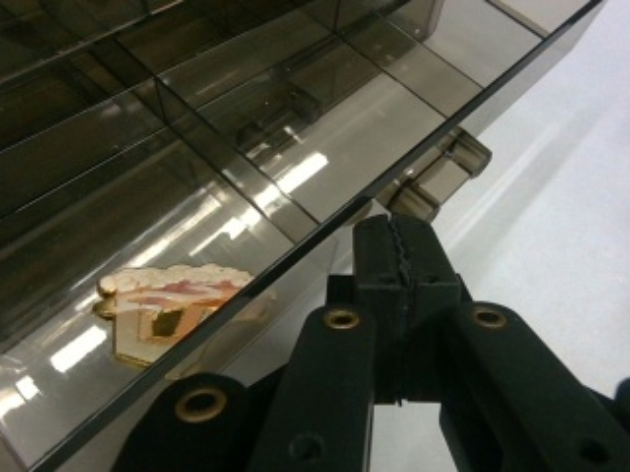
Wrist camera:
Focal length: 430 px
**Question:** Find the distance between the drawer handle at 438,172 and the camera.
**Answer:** 4.1 in.

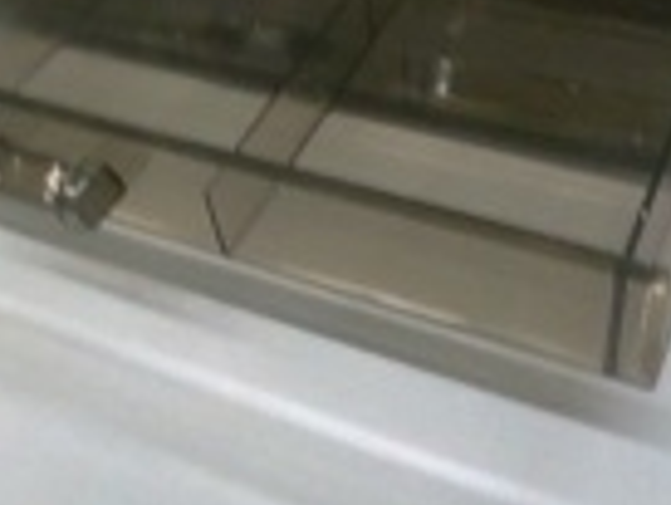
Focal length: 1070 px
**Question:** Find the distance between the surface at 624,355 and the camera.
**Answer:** 6.6 in.

